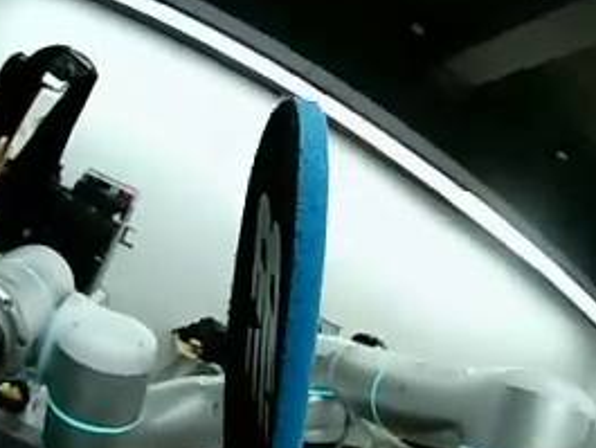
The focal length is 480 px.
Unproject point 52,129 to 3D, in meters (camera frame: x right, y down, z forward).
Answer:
(-1.205, -0.513, 2.125)

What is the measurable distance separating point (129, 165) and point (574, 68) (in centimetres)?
285.0

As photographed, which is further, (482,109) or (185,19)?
(482,109)

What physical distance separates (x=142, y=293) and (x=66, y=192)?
0.845 metres

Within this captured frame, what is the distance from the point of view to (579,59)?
2.327 m

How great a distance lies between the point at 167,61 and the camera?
10.108ft

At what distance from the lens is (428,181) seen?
3.409 m

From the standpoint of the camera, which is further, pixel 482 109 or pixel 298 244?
pixel 482 109

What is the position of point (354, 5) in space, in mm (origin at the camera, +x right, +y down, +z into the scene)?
(393, -1550, 3090)

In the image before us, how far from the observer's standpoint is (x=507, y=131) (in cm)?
338.6

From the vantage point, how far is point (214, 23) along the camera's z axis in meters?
2.782

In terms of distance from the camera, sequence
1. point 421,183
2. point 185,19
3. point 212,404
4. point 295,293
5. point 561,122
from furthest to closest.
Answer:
point 421,183 → point 561,122 → point 185,19 → point 212,404 → point 295,293

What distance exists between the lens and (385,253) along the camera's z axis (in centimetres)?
345.8

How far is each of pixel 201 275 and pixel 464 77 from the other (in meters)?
2.143

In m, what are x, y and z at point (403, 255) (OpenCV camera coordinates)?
(0.791, 0.224, 3.505)

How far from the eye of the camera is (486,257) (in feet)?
12.245

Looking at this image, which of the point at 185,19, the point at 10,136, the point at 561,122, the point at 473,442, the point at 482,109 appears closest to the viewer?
the point at 473,442

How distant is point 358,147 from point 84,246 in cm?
201.3

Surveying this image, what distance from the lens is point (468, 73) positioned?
9.083 feet

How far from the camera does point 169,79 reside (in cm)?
307.9

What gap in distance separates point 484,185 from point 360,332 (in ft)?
4.686

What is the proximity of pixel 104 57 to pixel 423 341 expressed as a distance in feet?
10.277

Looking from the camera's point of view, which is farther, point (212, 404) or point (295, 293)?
point (212, 404)
